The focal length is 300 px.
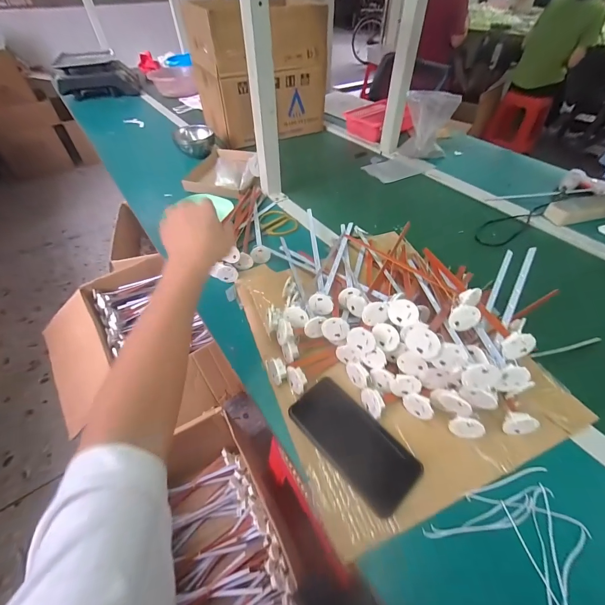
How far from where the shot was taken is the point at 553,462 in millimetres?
365

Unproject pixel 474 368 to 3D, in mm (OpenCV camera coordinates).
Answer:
(187, 72, 328)

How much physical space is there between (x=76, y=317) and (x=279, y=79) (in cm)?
107.5

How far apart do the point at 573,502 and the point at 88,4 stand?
2.805 m

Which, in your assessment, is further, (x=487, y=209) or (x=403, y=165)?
(x=403, y=165)

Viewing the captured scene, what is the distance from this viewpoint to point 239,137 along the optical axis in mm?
1041

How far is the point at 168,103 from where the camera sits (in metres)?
1.666

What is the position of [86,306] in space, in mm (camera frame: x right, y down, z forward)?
(-798, 17, 1110)

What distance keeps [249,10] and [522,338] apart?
704 mm

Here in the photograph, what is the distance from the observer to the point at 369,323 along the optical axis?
422 millimetres

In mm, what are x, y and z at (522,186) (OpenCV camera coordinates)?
(630, -330, 859)

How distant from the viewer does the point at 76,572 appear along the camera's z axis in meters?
0.179

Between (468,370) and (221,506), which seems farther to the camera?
(221,506)

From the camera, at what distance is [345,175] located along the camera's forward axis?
2.949 ft

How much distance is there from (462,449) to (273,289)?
1.237ft

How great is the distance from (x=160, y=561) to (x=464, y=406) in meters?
0.339

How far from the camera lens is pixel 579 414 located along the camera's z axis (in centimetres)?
39.6

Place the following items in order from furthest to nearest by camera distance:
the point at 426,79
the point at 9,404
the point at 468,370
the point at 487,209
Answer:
the point at 426,79
the point at 9,404
the point at 487,209
the point at 468,370

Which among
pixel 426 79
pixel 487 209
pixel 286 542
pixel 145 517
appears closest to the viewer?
pixel 145 517

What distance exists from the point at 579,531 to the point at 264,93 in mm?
845

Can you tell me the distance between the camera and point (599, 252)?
633 mm

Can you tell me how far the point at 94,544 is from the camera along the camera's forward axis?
19.4 centimetres

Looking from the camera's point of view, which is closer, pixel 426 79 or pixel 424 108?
pixel 424 108
